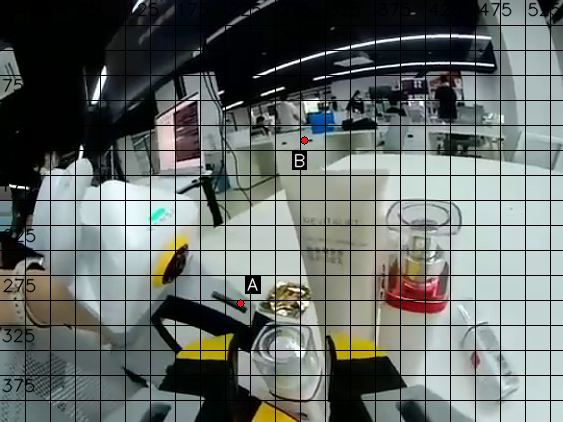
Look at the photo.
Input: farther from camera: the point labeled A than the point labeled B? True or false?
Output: false
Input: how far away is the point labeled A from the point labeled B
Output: 2.77 m
